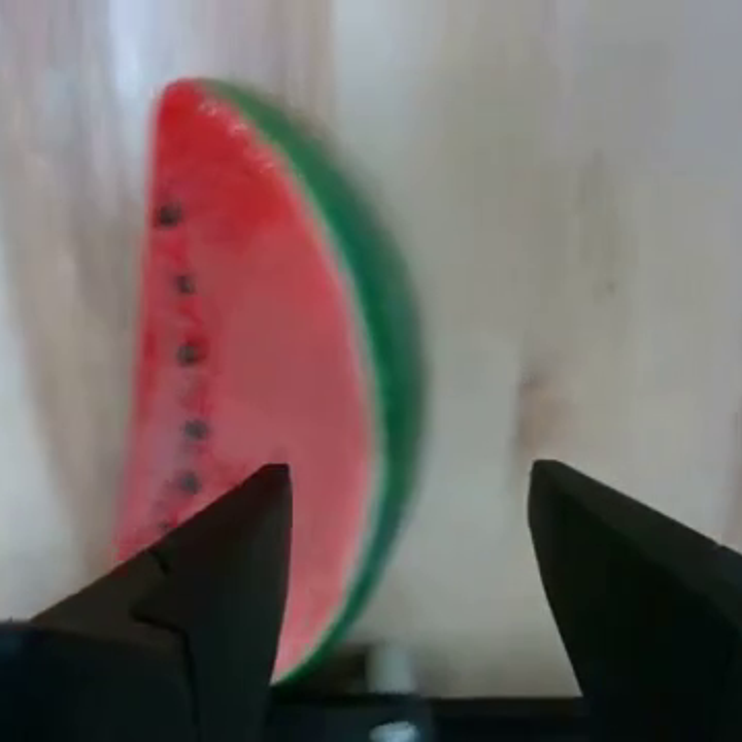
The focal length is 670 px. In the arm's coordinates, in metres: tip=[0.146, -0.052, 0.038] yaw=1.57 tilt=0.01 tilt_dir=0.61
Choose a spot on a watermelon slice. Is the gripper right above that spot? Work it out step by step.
Watermelon slice: at (275, 380)
Spot straight below the gripper: (392, 394)
Gap right in the image ≈ -0.026 m
Gap up in the image ≈ 0.005 m
Image right, in the arm's axes = (cos(yaw), sin(yaw)) = (cos(1.57), sin(1.57)) = (0.001, 1.000)
Image up, in the arm's axes = (-sin(yaw), cos(yaw)) = (-1.000, 0.001)
Move = gap right · image right + gap up · image up = -0.026 · (0.001, 1.000) + 0.005 · (-1.000, 0.001) = (-0.005, -0.026) m
New position = tip + move = (0.146, -0.052) + (-0.005, -0.026) = (0.141, -0.078) m
Distance to move = √((-0.005)² + (-0.026)²) = 0.026 m
Lined up (within 0.02 m)? 0.026 ≥ 0.02, so no
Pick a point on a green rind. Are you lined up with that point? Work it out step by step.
Green rind: at (357, 238)
Spot straight below the gripper: (392, 394)
Gap right in the image ≈ -0.007 m
Gap up in the image ≈ 0.034 m
Image right, in the arm's axes = (cos(yaw), sin(yaw)) = (cos(1.57), sin(1.57)) = (0.001, 1.000)
Image up, in the arm's axes = (-sin(yaw), cos(yaw)) = (-1.000, 0.001)
Move = gap right · image right + gap up · image up = -0.007 · (0.001, 1.000) + 0.034 · (-1.000, 0.001) = (-0.034, -0.007) m
New position = tip + move = (0.146, -0.052) + (-0.034, -0.007) = (0.112, -0.059) m
Distance to move = √((-0.034)² + (-0.007)²) = 0.035 m
Lined up (within 0.02 m)? 0.035 ≥ 0.02, so no
